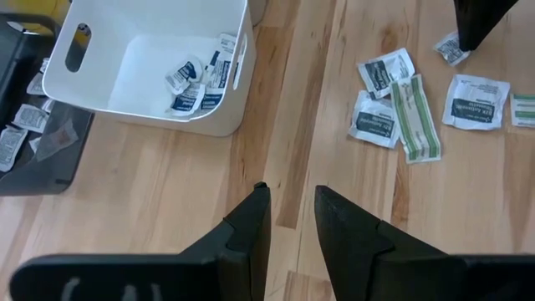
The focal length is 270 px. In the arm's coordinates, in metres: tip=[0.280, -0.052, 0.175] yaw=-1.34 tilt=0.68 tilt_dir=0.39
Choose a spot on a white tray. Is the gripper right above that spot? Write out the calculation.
White tray: pixel (147, 79)
Where the gripper would land: (301, 226)
Offset right in the image ≈ -0.185 m
Offset up in the image ≈ 0.178 m
Image right, in the arm's axes = (cos(yaw), sin(yaw)) = (cos(-1.34), sin(-1.34)) = (0.229, -0.973)
Image up, in the arm's axes = (-sin(yaw), cos(yaw)) = (0.973, 0.229)
Move = offset right * image right + offset up * image up = -0.185 * (0.229, -0.973) + 0.178 * (0.973, 0.229) = (0.131, 0.221) m
New position = tip + move = (0.280, -0.052) + (0.131, 0.221) = (0.411, 0.169) m
Length of the move = sqrt(0.131^2 + 0.221^2) = 0.257 m
Lined up (within 0.02 m)? 0.257 >= 0.02, so no
